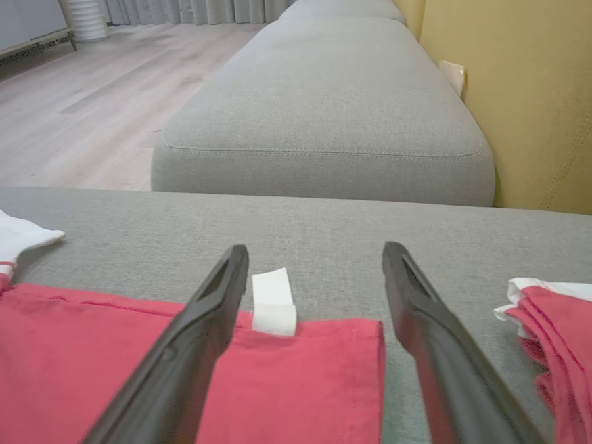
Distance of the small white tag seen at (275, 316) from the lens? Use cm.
Around 20.9 centimeters.

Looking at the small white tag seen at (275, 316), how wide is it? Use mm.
Something like 25 millimeters.

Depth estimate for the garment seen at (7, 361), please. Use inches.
Approximately 7.3 inches.

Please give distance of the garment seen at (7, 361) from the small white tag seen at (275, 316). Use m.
The distance is about 0.156 meters.

